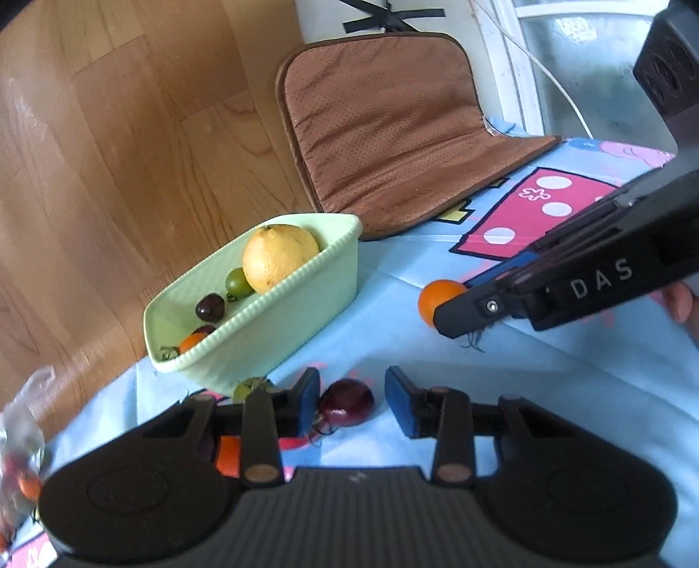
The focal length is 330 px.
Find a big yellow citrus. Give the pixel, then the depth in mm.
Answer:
[279,256], 243 mm

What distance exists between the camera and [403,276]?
24.4 cm

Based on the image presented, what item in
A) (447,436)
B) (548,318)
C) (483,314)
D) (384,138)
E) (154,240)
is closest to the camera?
(447,436)

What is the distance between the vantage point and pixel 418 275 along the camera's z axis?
0.778 feet

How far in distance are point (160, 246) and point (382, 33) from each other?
0.416 metres

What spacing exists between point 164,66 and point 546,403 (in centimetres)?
41.8

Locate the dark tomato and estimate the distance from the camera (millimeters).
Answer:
[347, 401], 144 millimeters

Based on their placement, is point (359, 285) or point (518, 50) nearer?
point (359, 285)

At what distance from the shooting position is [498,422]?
0.087 metres

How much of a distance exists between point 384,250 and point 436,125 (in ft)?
0.987

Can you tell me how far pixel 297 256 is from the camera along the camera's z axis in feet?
0.816

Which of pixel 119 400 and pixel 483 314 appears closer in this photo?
pixel 483 314

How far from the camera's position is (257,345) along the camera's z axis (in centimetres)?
18.9

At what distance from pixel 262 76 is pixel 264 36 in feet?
0.174

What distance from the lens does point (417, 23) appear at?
383 mm

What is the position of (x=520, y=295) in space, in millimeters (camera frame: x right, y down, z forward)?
(62, -2, 113)

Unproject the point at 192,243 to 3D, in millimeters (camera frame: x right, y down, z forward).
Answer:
(-191, -66, 340)

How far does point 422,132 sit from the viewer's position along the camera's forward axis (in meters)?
0.441

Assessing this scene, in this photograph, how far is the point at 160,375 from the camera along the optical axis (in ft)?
0.823
